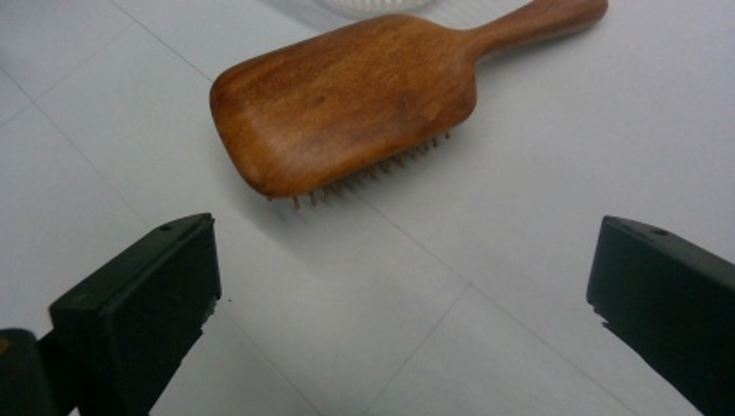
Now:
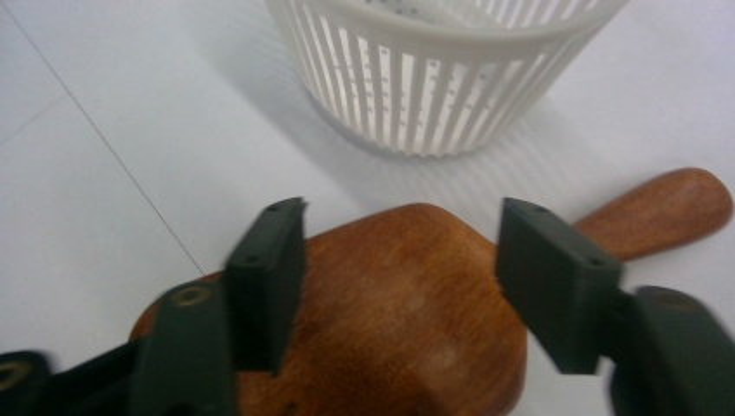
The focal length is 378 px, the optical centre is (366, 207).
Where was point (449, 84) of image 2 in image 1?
out of view
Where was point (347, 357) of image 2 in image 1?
[354, 74]
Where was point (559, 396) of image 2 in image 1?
[511, 136]
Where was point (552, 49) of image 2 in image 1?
out of view
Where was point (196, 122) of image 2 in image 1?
[231, 23]
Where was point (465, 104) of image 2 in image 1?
out of view
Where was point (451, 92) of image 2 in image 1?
out of view
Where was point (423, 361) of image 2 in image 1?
[404, 74]
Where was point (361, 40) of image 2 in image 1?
out of view
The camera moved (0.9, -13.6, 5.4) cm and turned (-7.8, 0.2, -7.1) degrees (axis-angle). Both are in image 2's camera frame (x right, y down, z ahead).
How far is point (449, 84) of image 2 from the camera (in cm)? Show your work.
Match in image 1: out of view, so can't triangulate
Estimated depth ≈ 11.2 cm
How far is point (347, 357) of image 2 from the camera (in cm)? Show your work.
Match in image 1: (354, 74)
Lens distortion: small
Corrected for the turn = (354, 74) rotated by (7.8, -0.2, 7.1) degrees = (373, 12)
Parallax in y = 12 − 357 = -345 px
Pixels from centre = 12 − 207 = -195 px
Depth = (focal length × move down − pixels from centre × move ahead) ÷ parallax = (378 × (-13.6) − (-195) × 5.4) ÷ (-345) = (-5140.8 − (-1053)) ÷ (-345) = -4087.8 ÷ (-345) = 11.8 cm
